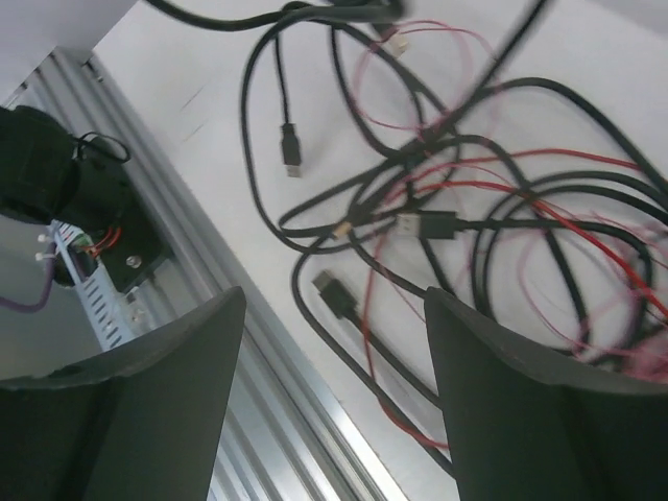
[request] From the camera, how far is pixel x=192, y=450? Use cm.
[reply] About 10.0 centimetres.
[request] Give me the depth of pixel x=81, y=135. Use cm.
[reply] 49.7 centimetres, roughly.
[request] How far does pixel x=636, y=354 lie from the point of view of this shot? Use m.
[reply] It's roughly 0.254 metres from the lens.
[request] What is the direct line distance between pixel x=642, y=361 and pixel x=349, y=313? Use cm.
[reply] Roughly 19.3 centimetres in a straight line.
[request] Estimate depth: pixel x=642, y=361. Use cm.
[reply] Depth: 25.2 centimetres.
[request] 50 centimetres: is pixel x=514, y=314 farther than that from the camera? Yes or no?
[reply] no
